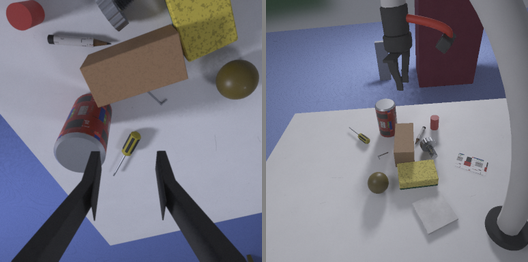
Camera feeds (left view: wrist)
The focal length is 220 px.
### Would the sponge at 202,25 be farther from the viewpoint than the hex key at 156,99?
no

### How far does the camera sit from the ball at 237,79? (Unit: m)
0.292 meters

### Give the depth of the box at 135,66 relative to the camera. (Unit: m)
0.268 meters

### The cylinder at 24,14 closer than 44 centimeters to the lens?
yes

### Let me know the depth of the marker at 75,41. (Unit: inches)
11.9 inches

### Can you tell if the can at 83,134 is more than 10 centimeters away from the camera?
yes

